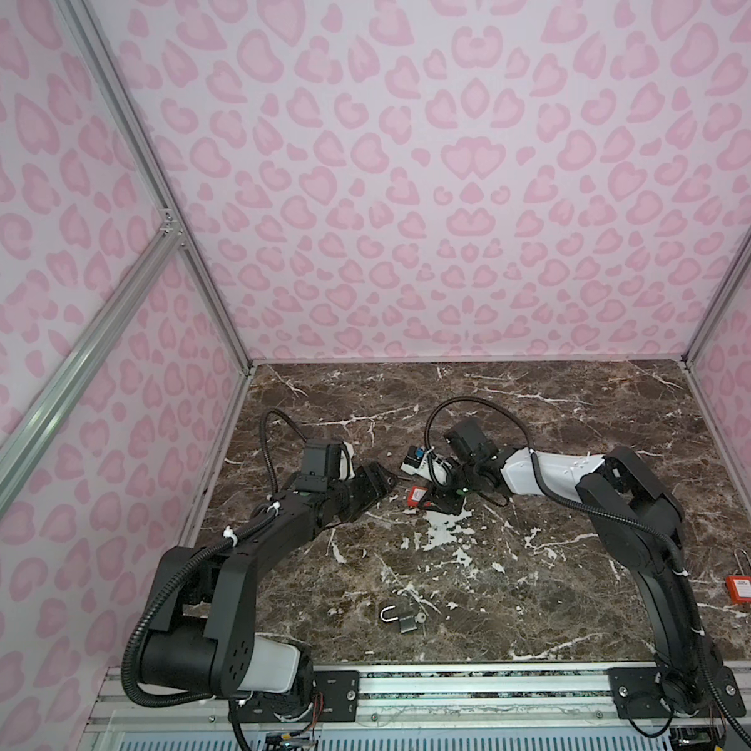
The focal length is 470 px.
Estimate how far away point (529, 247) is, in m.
1.031
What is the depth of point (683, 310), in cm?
116.2
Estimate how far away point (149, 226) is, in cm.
89.3
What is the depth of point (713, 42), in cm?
75.6
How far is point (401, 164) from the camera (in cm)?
89.8
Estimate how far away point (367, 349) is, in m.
1.244
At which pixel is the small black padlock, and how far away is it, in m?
(407, 624), 0.811 m
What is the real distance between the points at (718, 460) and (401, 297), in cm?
80.7
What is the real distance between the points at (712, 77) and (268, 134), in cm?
77.5
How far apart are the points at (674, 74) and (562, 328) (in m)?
0.557
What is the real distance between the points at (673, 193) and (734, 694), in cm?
90.0
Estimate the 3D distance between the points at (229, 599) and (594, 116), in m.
0.930
